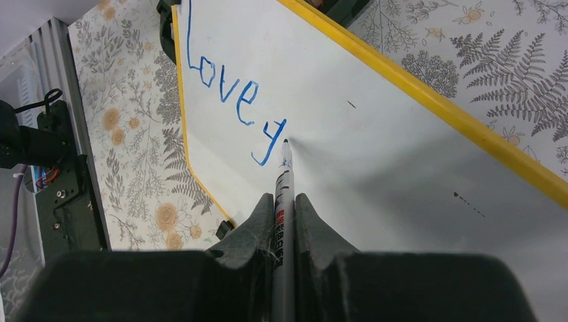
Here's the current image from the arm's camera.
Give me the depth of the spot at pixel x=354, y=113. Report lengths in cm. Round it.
15 cm
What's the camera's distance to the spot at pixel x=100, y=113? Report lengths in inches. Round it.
20 in
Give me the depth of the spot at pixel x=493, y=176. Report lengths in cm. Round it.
11 cm
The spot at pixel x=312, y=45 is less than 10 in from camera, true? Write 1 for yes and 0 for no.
1
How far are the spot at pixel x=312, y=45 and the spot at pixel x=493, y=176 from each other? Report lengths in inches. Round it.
4 in
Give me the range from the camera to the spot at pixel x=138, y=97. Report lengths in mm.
489 mm
